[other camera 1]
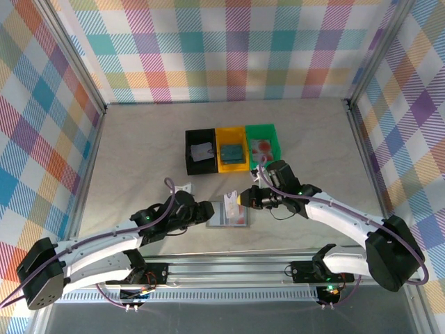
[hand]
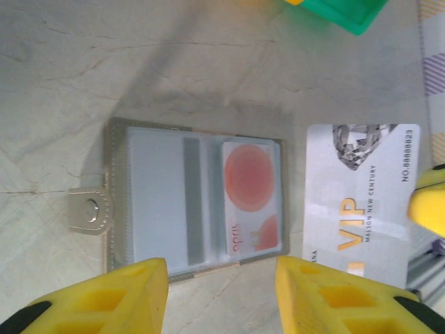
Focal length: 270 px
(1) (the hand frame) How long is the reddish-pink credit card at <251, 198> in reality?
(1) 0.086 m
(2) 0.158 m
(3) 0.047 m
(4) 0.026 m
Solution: (1) 0.086 m
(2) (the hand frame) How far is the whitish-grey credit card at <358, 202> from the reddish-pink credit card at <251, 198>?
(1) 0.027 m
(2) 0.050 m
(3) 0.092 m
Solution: (3) 0.092 m
